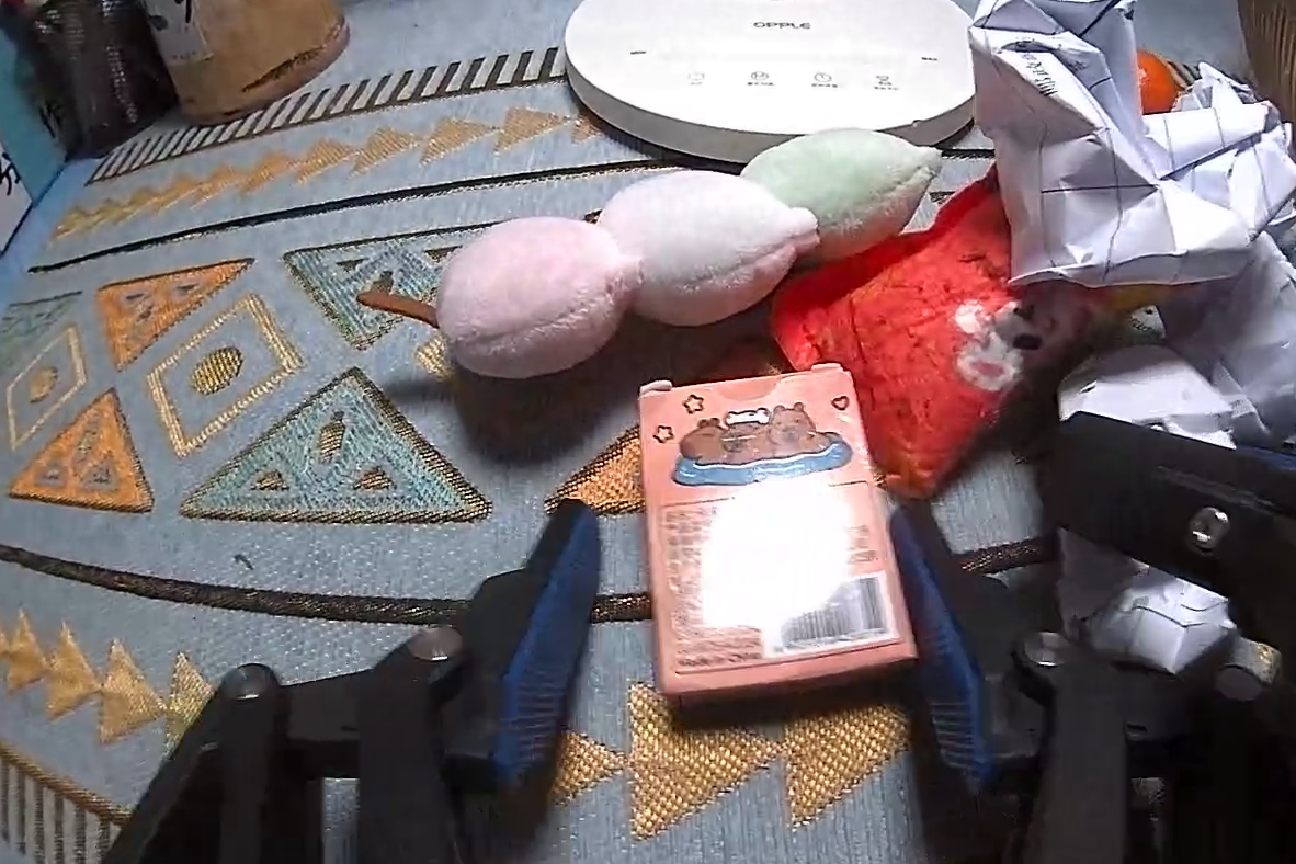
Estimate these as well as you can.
<question>If you faced the camera, which of your ears, left or right, would be farther from the red pouch? Return JSON.</question>
<answer>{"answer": "right"}</answer>
<question>Which vertical edge of the picture, left or right, is furthest from the red pouch? Return JSON.</question>
<answer>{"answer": "left"}</answer>
